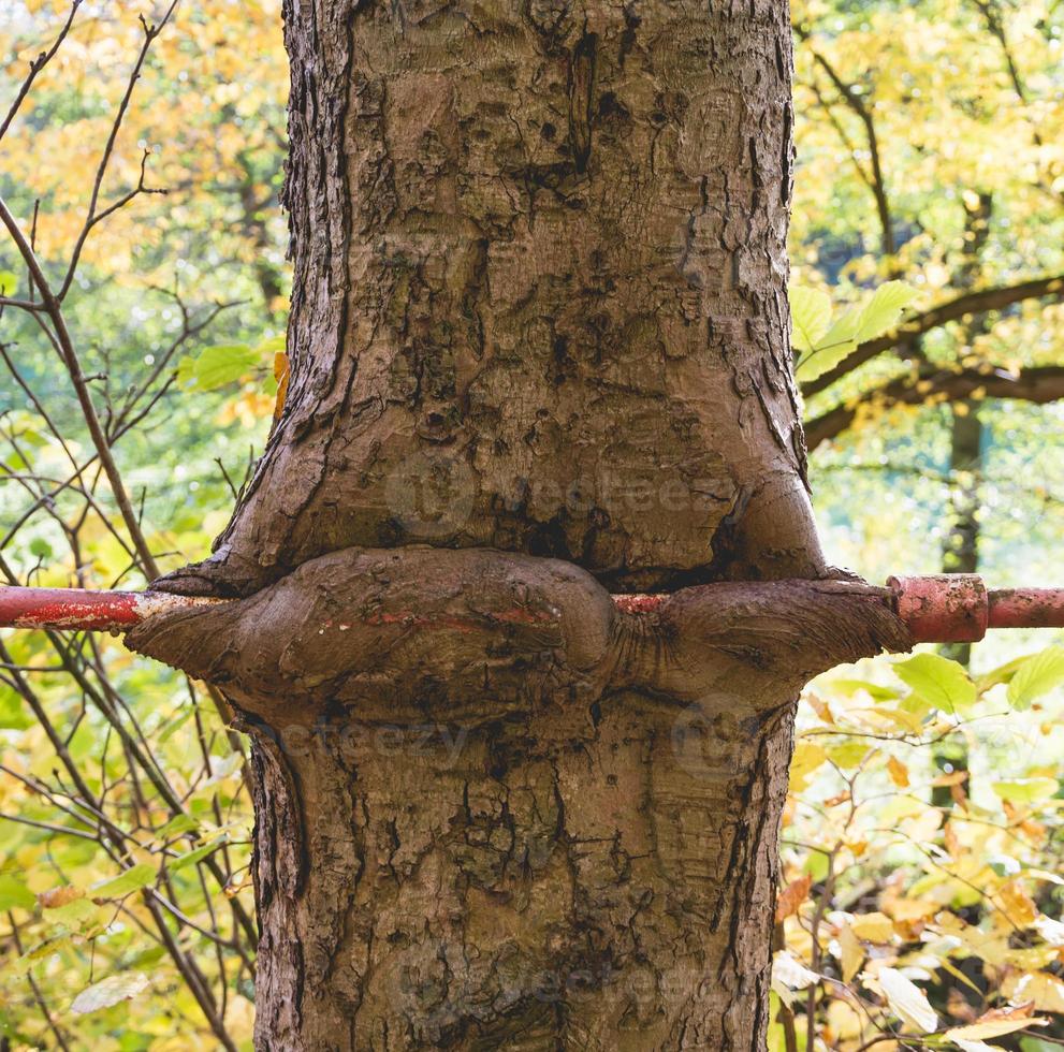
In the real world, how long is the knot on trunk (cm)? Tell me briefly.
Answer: It measures roughly 59.0cm.
